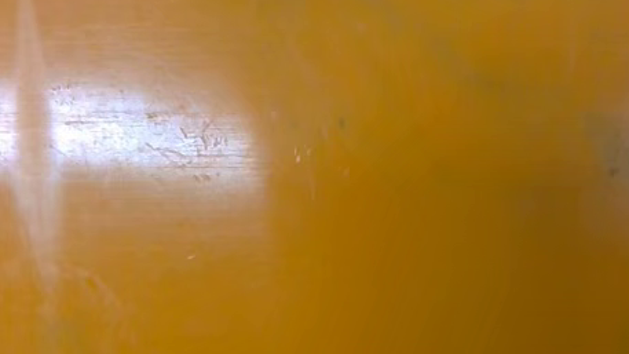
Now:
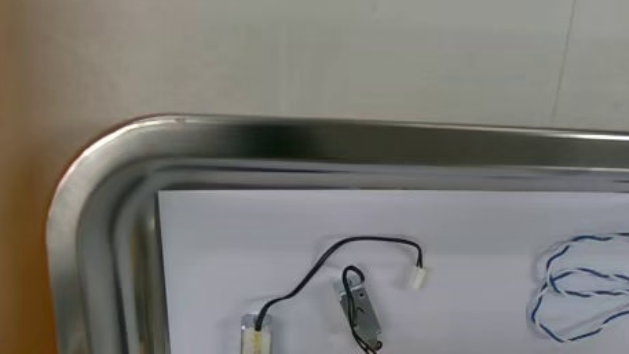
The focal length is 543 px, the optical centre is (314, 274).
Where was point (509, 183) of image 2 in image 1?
out of view
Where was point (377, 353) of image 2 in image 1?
out of view
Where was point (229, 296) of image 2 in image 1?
out of view
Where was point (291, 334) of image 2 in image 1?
out of view
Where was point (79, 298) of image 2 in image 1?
out of view
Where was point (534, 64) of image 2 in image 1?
out of view
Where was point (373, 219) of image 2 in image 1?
out of view
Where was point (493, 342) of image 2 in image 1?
out of view
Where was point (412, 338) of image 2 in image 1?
out of view
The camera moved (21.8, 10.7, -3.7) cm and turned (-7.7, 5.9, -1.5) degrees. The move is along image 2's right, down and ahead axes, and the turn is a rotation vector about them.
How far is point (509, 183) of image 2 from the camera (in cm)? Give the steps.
Match in image 1: out of view, so can't triangulate
Depth by eye ≈ 18.8 cm
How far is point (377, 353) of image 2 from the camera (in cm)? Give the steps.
Match in image 1: out of view, so can't triangulate
Depth by eye ≈ 20.8 cm
